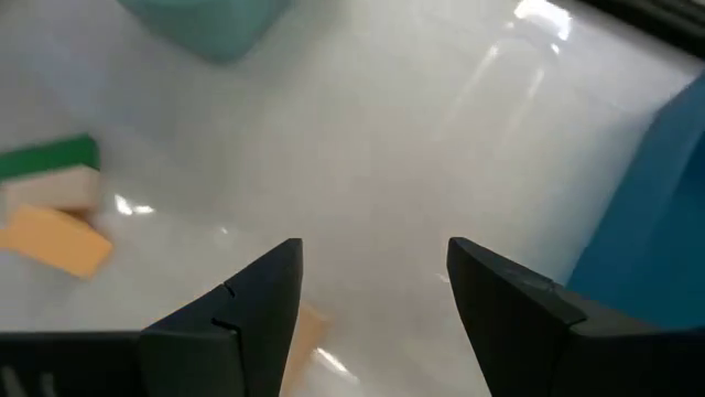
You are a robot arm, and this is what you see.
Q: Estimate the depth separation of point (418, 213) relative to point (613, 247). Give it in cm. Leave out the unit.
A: 5
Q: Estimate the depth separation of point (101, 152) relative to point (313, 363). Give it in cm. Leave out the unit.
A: 4
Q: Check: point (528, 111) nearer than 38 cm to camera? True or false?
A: true
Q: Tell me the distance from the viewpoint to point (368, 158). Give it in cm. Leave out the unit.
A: 26
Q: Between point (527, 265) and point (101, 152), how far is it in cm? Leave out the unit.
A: 32
